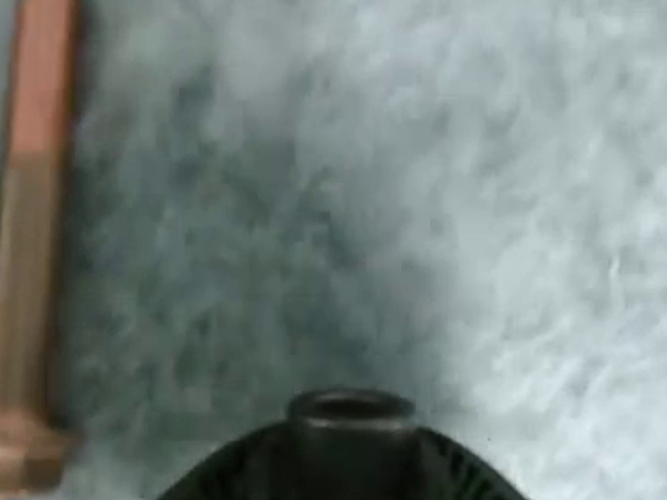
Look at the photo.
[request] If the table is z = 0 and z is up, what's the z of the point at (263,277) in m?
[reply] 0.000 metres.
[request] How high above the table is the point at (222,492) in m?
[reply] 0.020 metres.
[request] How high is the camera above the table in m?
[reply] 0.126 metres.
